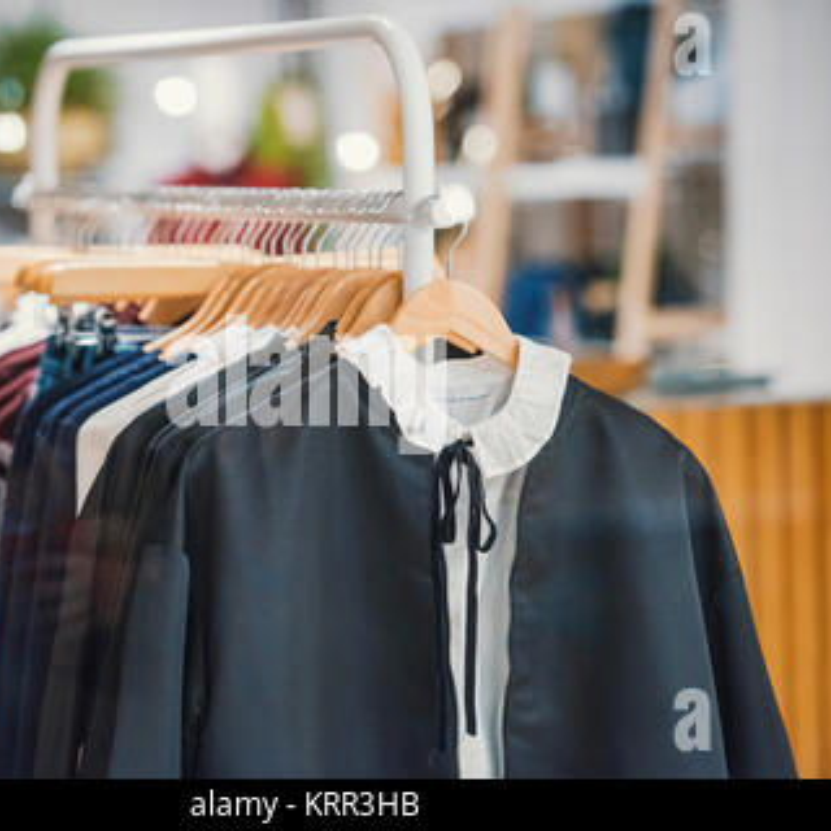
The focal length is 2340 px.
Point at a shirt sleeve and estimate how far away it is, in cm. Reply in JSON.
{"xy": [736, 645], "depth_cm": 204.5}
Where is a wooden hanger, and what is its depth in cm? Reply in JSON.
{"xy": [125, 279], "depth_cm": 219.9}
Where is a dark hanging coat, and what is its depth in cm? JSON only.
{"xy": [362, 614], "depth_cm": 201.6}
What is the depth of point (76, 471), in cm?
211.0
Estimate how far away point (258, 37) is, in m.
2.19
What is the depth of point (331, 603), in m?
2.01
